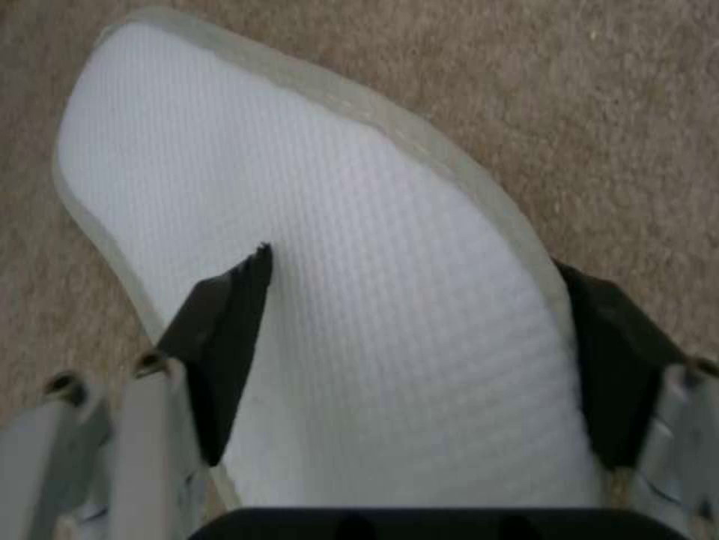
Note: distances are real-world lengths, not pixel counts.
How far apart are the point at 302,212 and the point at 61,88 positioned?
0.160 metres

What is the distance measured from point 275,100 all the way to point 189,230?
0.054 m

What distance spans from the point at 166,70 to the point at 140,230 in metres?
0.055

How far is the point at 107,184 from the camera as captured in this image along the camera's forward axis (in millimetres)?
166

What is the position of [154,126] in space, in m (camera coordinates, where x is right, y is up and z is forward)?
(-0.089, 0.047, 0.158)

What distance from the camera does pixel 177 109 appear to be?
156 mm

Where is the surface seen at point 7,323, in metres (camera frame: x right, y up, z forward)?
(-0.173, -0.020, 0.178)

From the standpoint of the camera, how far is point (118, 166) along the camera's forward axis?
0.164 metres

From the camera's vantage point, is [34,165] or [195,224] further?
[34,165]

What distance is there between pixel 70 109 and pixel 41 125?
0.029 metres

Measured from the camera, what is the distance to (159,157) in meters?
0.157

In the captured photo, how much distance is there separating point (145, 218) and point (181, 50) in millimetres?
58

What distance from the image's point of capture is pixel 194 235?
0.150 m

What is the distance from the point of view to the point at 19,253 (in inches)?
7.30

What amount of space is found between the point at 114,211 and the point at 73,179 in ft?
0.099

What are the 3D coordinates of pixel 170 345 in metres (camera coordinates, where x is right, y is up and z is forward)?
(-0.044, -0.013, 0.084)

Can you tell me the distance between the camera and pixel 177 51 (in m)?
0.160

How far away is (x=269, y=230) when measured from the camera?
136 millimetres

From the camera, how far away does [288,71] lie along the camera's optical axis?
144 millimetres

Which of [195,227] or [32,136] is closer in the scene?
[195,227]
